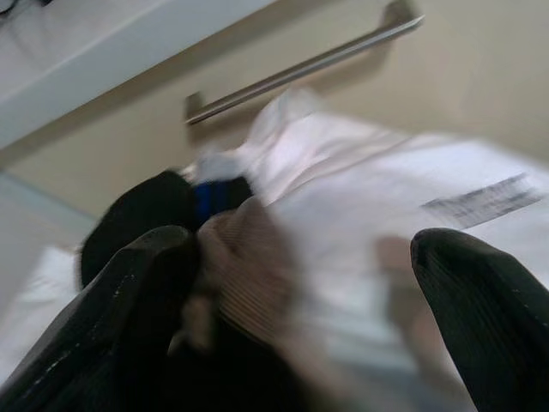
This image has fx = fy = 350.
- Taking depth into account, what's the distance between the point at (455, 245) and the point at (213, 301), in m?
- 0.062 metres
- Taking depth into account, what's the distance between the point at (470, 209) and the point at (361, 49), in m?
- 0.165 metres
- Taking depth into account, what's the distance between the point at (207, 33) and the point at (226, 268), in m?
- 0.204 metres
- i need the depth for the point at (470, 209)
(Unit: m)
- 0.140 metres
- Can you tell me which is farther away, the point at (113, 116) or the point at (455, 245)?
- The point at (113, 116)
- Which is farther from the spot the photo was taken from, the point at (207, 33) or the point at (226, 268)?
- The point at (207, 33)
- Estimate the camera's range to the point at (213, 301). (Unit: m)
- 0.092 metres
